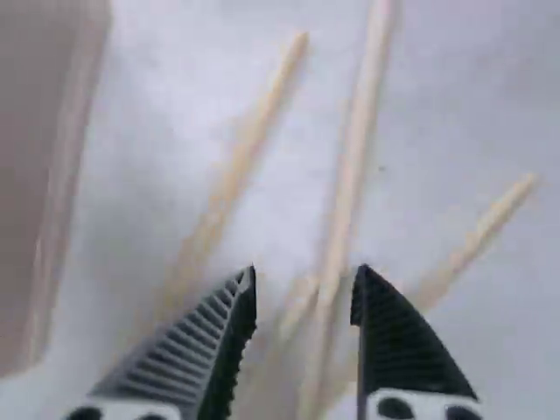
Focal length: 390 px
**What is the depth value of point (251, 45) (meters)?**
I'd estimate 0.110 m.

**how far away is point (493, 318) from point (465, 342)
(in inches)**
They're about 0.5 in apart.

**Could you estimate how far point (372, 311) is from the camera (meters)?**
Depth: 0.103 m.

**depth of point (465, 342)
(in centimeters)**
Maybe 13.3 cm.

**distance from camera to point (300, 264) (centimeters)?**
It's about 13.1 cm away.

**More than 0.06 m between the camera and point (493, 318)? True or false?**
True.

